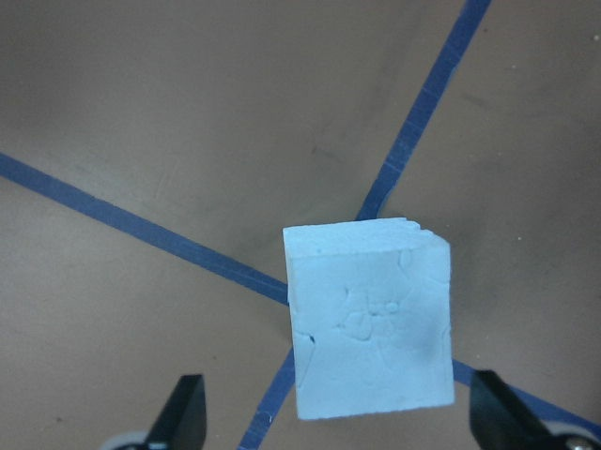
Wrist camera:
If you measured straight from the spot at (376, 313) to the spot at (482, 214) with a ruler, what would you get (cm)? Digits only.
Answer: 8.8
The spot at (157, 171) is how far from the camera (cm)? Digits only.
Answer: 19.8
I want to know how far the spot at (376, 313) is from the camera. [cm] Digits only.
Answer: 15.1
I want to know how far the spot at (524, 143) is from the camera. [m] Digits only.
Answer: 0.200
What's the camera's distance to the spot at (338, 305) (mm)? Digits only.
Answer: 151
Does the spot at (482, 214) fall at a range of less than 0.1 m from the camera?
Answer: No.
